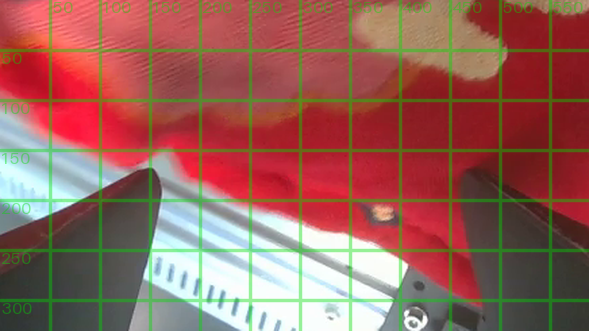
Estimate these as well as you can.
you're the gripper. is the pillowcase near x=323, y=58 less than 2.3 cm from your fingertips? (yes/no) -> No.
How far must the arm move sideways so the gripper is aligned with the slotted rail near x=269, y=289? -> 2.6 cm left, more or less.
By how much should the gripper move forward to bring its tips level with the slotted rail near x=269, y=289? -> 5.0 cm or so.
